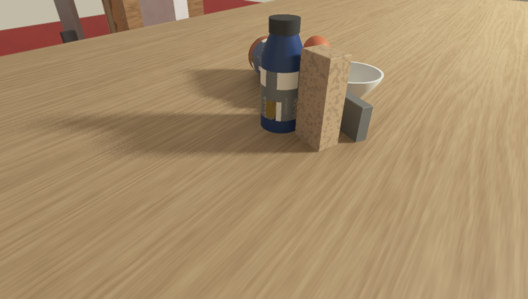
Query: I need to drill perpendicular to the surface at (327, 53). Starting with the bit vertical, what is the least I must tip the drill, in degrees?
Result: 0
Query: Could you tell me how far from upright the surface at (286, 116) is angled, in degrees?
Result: 0
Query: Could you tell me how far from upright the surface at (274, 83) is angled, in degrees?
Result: 0
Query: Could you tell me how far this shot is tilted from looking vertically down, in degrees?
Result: 56
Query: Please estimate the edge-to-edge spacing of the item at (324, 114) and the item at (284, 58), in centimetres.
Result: 0.7
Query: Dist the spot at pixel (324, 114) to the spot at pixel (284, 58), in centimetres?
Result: 6.4
